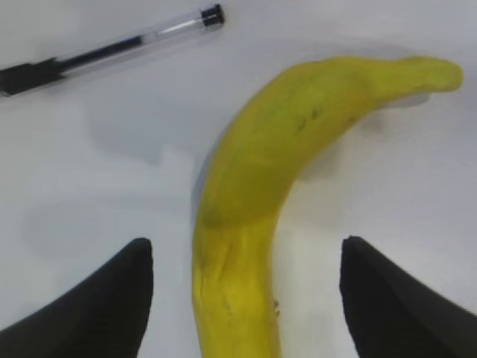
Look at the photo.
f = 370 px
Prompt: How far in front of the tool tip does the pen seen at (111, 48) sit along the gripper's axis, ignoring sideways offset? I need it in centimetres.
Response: 8.2

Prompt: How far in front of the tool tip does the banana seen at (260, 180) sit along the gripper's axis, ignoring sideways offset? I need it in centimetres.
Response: 2.5

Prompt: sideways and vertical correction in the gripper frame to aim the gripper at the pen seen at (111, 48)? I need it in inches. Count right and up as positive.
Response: [-2.5, 2.5]

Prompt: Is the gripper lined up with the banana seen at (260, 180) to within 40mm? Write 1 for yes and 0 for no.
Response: 1

